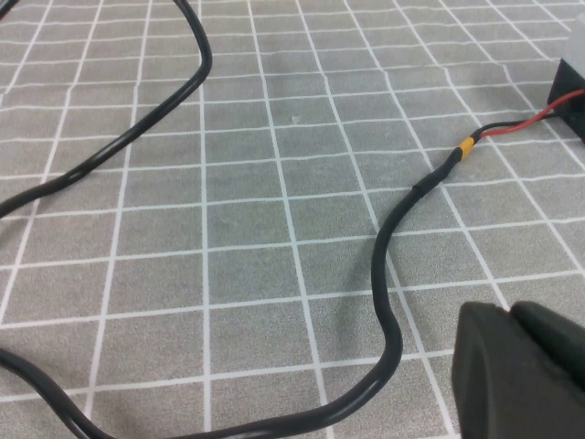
Operator: Now find how far the surface at (282, 120) is from the surface at (161, 331).
Robot: 185 millimeters
Operator: How far back from the lens is the surface at (205, 47)?
Robot: 438 millimeters
Operator: What depth does the camera see the surface at (368, 85) at?
Robot: 422 millimeters
Operator: Tell me if the surface at (509, 89) is farther away than the surface at (161, 331).
Robot: yes
Operator: Who's farther from the camera here, the surface at (401, 155) or the surface at (92, 19)?
Robot: the surface at (92, 19)
